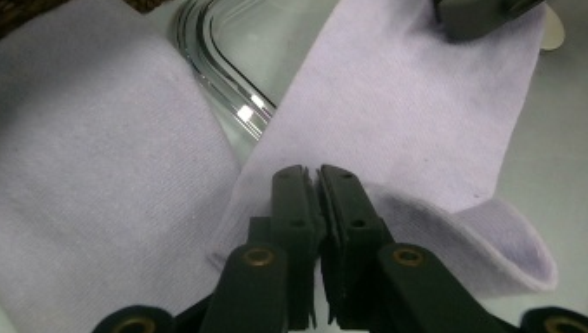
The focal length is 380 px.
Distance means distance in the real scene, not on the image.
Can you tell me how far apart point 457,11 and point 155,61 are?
0.343 ft

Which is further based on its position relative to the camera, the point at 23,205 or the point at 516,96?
the point at 516,96

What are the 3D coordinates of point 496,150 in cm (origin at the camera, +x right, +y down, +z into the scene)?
(7.0, -0.6, 13.3)

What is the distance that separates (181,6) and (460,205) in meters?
0.119

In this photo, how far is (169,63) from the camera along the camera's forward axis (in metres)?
0.103

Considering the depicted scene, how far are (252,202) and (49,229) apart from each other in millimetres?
52

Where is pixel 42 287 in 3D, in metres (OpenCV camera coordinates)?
(-0.064, 0.031, 0.091)

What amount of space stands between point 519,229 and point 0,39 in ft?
0.486

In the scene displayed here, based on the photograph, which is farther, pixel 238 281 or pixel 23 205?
pixel 23 205

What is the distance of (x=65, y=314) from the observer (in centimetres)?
9.0

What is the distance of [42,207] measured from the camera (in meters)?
0.091

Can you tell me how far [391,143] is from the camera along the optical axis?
12.1 centimetres

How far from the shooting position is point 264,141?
0.343 ft

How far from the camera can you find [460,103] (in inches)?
5.39

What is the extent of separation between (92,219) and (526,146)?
0.551ft

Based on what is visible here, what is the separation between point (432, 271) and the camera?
62 millimetres

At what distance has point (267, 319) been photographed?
5.2cm

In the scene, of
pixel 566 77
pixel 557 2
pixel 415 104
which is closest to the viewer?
pixel 415 104

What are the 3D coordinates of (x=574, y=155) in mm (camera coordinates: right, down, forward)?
(125, -5, 172)

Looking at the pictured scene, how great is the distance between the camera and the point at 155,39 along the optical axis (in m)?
0.105

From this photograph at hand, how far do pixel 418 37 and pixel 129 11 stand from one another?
99 mm

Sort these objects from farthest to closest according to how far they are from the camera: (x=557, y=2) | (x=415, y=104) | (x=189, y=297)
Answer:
(x=557, y=2), (x=415, y=104), (x=189, y=297)

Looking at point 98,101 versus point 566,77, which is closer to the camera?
point 98,101
